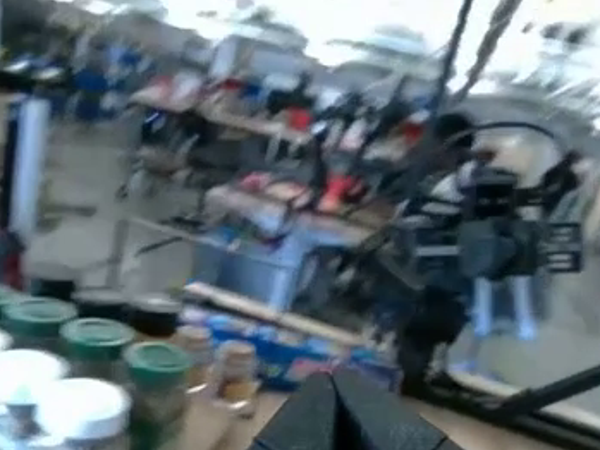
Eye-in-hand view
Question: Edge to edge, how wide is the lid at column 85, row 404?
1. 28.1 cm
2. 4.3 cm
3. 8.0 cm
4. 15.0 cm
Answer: 2. 4.3 cm

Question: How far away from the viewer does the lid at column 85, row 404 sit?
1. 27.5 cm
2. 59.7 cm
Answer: 1. 27.5 cm

